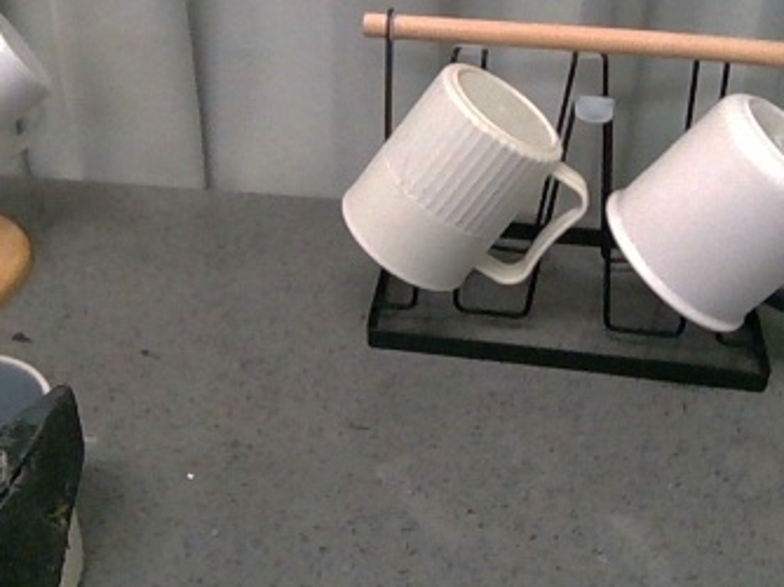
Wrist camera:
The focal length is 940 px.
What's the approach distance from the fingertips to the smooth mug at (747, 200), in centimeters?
The smooth mug at (747, 200): 29.9 cm.
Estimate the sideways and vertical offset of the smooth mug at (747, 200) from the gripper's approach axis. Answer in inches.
Shift 6.5 in right and 5.7 in down.
